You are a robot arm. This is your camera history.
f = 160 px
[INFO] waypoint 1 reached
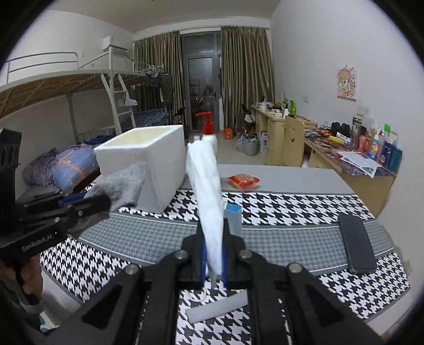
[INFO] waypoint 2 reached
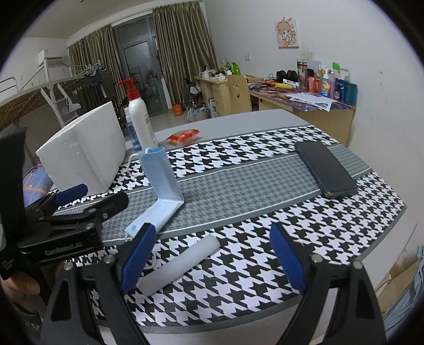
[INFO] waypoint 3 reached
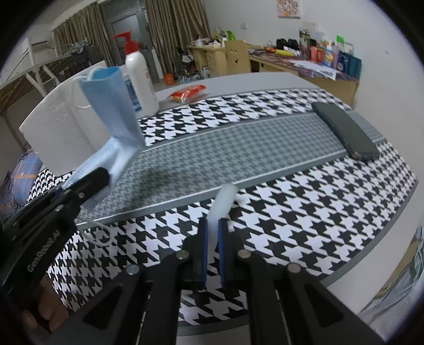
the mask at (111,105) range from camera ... 0.092 m
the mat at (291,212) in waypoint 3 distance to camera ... 0.142 m
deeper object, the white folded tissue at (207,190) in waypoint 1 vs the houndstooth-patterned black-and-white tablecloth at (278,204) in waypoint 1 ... The houndstooth-patterned black-and-white tablecloth
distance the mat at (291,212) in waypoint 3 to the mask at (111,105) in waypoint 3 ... 0.179 m
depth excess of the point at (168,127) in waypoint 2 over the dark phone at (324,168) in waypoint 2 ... 2.451 m
